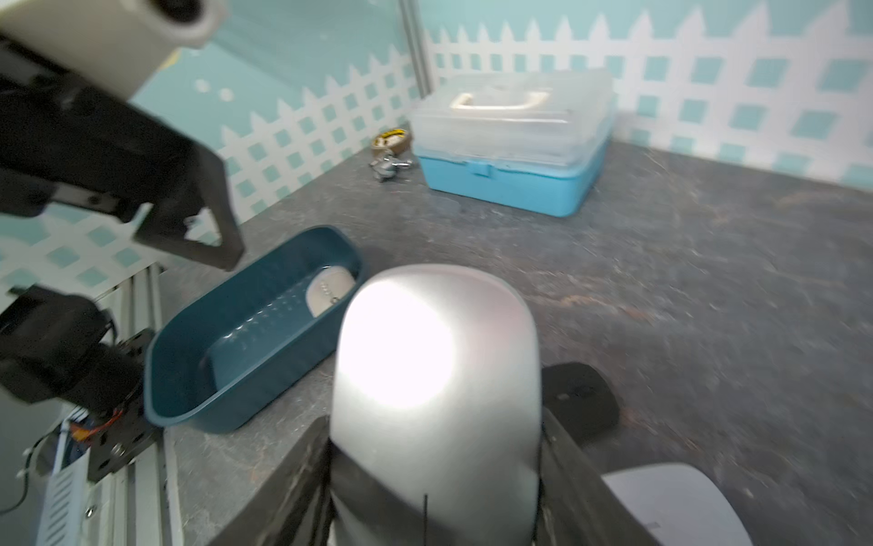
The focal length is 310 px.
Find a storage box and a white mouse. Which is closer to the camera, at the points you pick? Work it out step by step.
Storage box: pixel (510, 141), depth ~ 38.2 cm
White mouse: pixel (438, 414), depth ~ 7.3 cm
Comparison: 7.3 < 38.2
Closer: white mouse
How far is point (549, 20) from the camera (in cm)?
51.5
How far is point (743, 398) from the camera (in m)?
0.236
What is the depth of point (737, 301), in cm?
28.5
